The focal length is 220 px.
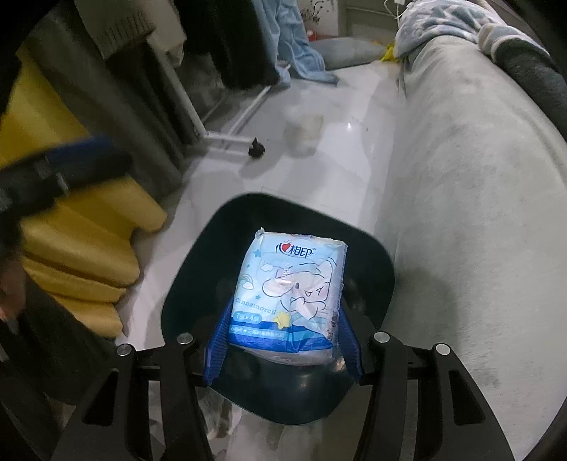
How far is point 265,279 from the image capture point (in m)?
0.108

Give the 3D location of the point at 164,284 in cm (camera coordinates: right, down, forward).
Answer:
(-33.5, 13.0, 54.0)

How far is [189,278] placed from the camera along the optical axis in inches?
9.70

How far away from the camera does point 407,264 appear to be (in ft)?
0.553

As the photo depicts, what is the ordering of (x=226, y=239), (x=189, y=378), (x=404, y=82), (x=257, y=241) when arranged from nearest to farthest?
(x=189, y=378), (x=257, y=241), (x=226, y=239), (x=404, y=82)

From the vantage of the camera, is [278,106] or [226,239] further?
[278,106]

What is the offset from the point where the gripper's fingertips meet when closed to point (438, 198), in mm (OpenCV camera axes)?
(128, -70, 16)

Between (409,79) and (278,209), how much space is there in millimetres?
571

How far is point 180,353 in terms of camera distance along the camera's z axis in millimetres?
65

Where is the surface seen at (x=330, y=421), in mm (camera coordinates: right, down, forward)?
(44, 168, 144)

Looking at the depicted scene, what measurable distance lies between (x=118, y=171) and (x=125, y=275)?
0.587 metres

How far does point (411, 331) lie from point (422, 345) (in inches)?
0.79

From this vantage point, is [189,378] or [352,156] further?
[352,156]

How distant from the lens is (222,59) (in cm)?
29.2

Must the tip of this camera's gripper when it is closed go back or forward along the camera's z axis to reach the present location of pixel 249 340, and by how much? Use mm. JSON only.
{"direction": "back", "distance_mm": 38}

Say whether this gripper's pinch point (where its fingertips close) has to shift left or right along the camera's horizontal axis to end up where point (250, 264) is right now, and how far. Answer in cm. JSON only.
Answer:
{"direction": "left", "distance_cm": 1.9}

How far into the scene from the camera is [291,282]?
0.348 ft

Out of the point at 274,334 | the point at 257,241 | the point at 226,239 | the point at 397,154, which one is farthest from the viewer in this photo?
the point at 397,154

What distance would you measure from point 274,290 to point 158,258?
0.593m

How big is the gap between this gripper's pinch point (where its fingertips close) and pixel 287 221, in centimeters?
15.4

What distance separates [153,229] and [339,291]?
62.9cm

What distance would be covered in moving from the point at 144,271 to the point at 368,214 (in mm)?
665

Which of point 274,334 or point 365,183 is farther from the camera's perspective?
point 365,183

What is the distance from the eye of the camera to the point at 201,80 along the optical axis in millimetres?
486

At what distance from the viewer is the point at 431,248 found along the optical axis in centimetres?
13.5

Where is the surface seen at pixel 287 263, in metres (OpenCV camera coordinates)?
(0.003, 0.013, 0.113)

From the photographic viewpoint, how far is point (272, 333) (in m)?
0.092
